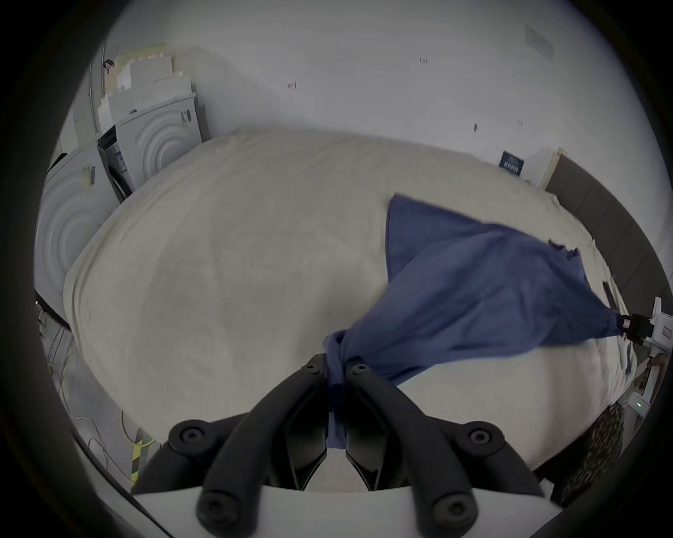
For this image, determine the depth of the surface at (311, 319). 207 mm
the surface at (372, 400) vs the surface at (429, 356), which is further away the surface at (429, 356)
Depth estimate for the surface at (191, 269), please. 242 mm
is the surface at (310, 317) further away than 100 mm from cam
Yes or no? yes
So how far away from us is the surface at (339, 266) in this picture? 256 mm
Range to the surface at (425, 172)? 491 mm
